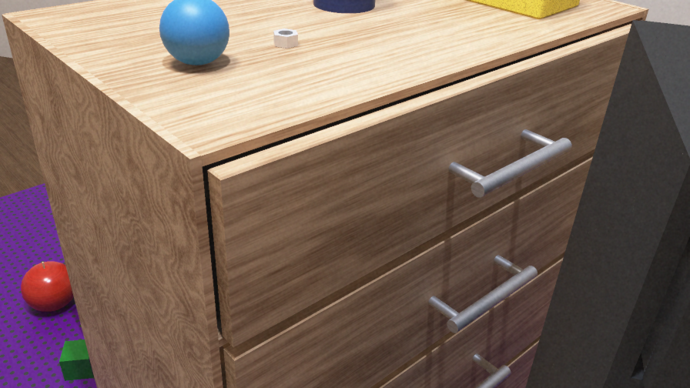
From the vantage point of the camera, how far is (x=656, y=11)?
248.6 cm

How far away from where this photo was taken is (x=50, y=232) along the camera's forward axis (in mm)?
1057

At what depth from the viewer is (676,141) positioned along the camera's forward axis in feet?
0.769

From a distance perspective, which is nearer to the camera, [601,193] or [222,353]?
[601,193]

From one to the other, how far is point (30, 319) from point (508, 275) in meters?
0.685

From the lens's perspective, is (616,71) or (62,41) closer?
(62,41)

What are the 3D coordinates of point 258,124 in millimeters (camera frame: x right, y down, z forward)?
(-46, -37, 325)

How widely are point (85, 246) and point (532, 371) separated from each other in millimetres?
384

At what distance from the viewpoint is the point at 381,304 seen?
44.1cm

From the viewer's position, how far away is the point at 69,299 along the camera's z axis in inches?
34.92

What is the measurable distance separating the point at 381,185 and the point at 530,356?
43.8 centimetres

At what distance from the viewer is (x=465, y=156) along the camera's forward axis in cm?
43.2

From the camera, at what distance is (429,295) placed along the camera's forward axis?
1.589 feet

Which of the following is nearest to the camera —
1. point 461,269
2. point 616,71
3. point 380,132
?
point 380,132

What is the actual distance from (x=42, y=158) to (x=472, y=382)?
18.09 inches

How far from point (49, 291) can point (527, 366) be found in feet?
2.118

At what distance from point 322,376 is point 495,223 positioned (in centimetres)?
19.2

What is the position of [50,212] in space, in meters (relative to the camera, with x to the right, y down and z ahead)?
(-0.530, 0.034, 1.106)

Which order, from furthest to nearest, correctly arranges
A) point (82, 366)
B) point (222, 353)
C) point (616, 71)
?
point (82, 366), point (616, 71), point (222, 353)

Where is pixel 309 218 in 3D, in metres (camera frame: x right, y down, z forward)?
(-0.020, 0.014, 0.347)

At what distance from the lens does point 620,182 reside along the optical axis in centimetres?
31.6

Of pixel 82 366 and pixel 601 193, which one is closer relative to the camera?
pixel 601 193

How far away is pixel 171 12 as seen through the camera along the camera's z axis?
0.367m
